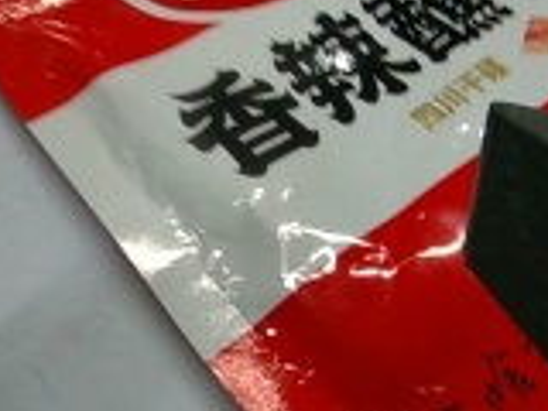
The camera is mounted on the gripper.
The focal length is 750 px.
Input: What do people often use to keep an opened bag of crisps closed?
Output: A bag clip or clothes peg
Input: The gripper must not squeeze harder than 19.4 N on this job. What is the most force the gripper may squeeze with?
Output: 19.4 N
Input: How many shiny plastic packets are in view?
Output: One
Input: I want to know how far the point at (529, 121) is from the red sachet @ (330, 148). Measure in m.
Output: ~0.054 m
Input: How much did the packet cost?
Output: Can't tell from the photo
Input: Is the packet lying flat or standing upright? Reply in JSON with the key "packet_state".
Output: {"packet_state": "lying flat"}
